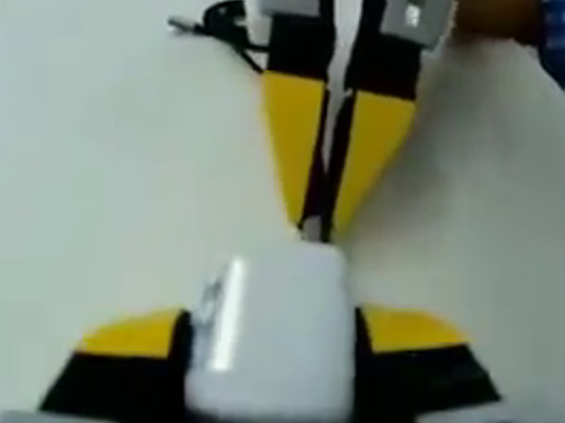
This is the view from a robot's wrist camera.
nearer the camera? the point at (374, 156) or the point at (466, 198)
It's the point at (374, 156).

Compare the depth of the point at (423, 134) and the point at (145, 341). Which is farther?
It would be the point at (423, 134).

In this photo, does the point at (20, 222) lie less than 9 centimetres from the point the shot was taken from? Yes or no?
no

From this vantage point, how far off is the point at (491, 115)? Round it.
The point at (491, 115) sits about 22 centimetres away.

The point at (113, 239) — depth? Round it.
Depth: 16 centimetres.

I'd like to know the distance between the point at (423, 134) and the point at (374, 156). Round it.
Somewhere around 8 centimetres.

